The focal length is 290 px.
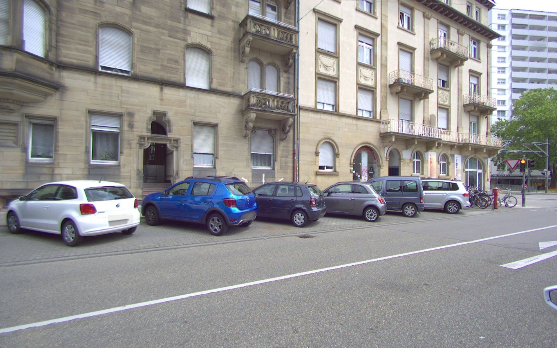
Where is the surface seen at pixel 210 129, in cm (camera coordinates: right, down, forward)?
(-355, -228, 1445)

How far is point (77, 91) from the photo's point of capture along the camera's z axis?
37.8 feet

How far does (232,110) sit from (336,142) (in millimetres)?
7200

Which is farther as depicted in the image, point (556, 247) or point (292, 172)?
point (292, 172)

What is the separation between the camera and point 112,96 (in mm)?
12156

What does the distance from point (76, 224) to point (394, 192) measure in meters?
11.8

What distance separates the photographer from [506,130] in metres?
65.1

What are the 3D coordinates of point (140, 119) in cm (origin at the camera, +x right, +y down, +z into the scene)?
(-619, -240, 1262)

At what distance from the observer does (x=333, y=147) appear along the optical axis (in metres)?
18.4

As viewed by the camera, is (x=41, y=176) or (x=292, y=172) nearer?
(x=41, y=176)

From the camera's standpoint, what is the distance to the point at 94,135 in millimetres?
12459

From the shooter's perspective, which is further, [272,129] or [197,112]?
[272,129]

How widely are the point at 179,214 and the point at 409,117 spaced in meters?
20.0

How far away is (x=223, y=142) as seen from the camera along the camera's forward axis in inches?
571

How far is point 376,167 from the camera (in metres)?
20.7

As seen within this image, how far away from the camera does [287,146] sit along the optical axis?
16.6 meters

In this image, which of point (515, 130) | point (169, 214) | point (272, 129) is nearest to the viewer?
point (169, 214)

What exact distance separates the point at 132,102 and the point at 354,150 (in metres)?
13.7

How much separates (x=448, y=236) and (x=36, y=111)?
48.6ft

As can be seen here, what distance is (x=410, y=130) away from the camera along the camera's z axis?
22.6 metres

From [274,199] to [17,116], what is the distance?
32.7 feet

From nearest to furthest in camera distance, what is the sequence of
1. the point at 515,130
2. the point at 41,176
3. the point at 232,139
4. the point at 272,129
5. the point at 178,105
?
the point at 41,176 < the point at 178,105 < the point at 232,139 < the point at 272,129 < the point at 515,130

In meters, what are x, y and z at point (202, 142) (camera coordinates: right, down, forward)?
(-3.90, -1.60, 14.26)
